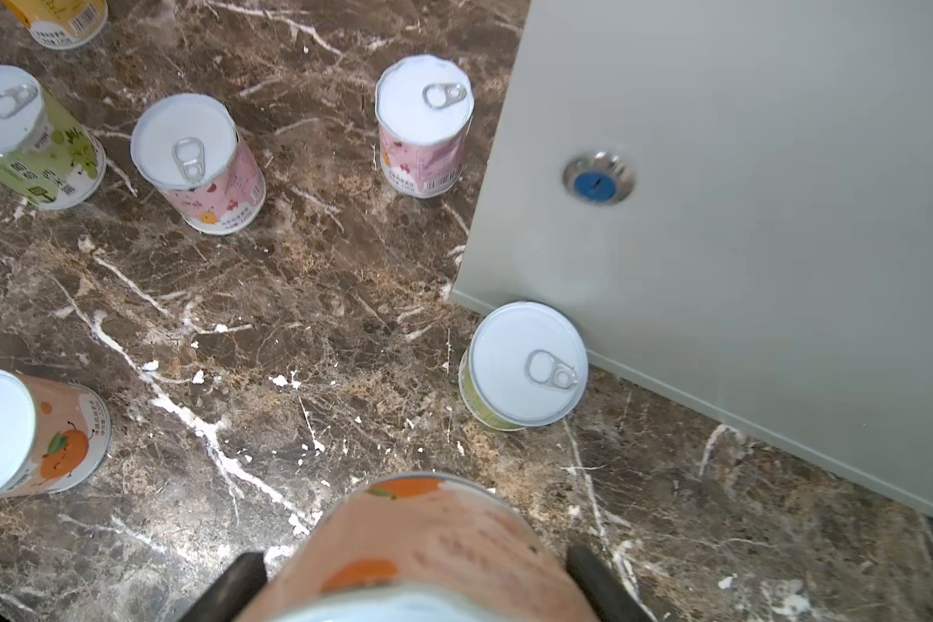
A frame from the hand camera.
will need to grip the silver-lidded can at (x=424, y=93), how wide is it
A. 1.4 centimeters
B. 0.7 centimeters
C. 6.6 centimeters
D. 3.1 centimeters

C

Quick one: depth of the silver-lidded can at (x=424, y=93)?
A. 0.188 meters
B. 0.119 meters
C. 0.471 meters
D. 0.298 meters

D

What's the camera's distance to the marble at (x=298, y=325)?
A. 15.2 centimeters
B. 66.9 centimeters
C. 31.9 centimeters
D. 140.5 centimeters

C

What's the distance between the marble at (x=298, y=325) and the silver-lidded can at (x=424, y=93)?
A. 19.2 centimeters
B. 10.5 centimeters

A

